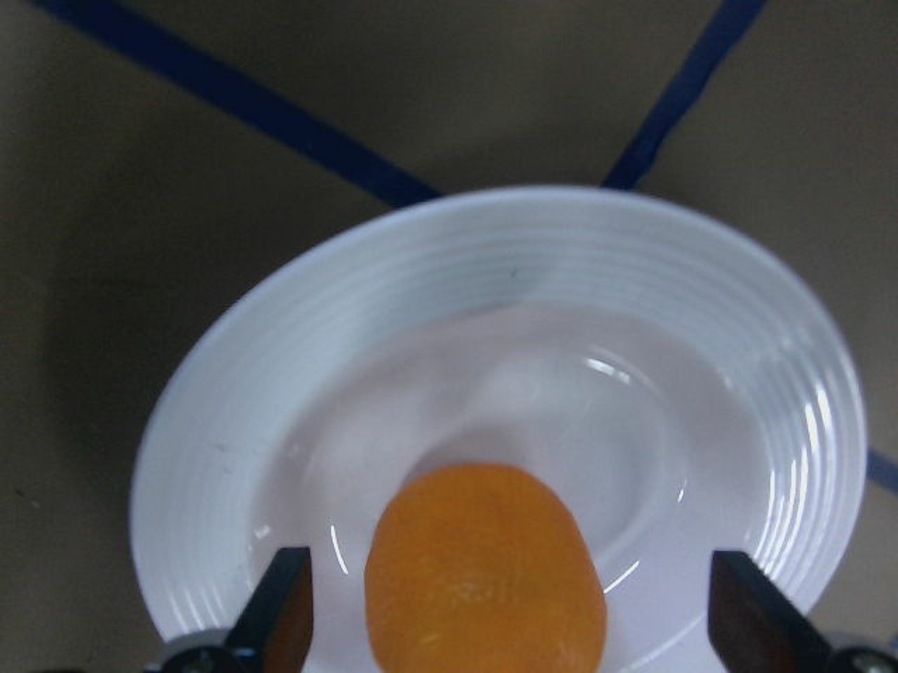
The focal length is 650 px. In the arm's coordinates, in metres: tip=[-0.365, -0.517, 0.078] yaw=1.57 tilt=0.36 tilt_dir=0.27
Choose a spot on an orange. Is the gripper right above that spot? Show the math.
Orange: pixel (481, 582)
Where the gripper would land: (467, 413)
Gap right in the image ≈ -0.002 m
Gap up in the image ≈ -0.024 m
Image right, in the arm's axes = (cos(yaw), sin(yaw)) = (cos(1.57), sin(1.57)) = (0.001, 1.000)
Image up, in the arm's axes = (-sin(yaw), cos(yaw)) = (-1.000, 0.001)
Move = gap right × image right + gap up × image up = -0.002 × (0.001, 1.000) + (-0.024) × (-1.000, 0.001) = (0.024, -0.002) m
Target = tip + move = (-0.365, -0.517) + (0.024, -0.002) = (-0.341, -0.519) m
Length of the move = √(0.024² + (-0.002)²) = 0.024 m
Lined up (within 0.02 m)? 0.024 ≥ 0.02, so no
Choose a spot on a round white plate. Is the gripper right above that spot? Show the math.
Round white plate: pixel (597, 340)
Where the gripper would land: (467, 413)
Gap right in the image ≈ 0.040 m
Gap up in the image ≈ 0.033 m
Image right, in the arm's axes = (cos(yaw), sin(yaw)) = (cos(1.57), sin(1.57)) = (0.001, 1.000)
Image up, in the arm's axes = (-sin(yaw), cos(yaw)) = (-1.000, 0.001)
Move = gap right × image right + gap up × image up = 0.040 × (0.001, 1.000) + 0.033 × (-1.000, 0.001) = (-0.033, 0.040) m
Target = tip + move = (-0.365, -0.517) + (-0.033, 0.040) = (-0.398, -0.477) m
Length of the move = √((-0.033)² + 0.040²) = 0.052 m
Lined up (within 0.02 m)? 0.052 ≥ 0.02, so no
